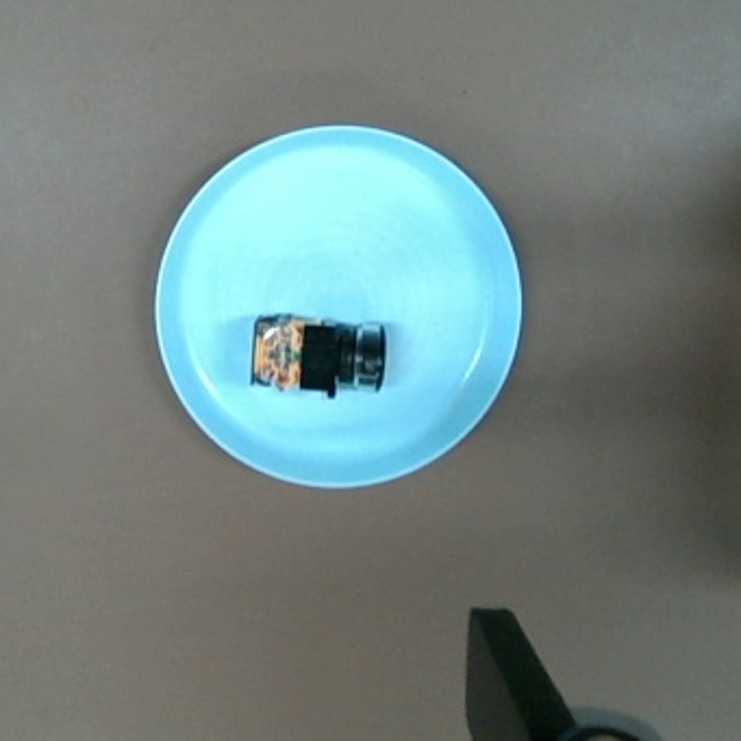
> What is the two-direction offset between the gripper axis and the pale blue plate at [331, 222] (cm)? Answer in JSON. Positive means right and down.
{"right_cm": 4.0, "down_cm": -9.6}
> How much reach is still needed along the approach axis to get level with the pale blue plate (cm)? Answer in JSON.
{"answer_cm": 28.1}
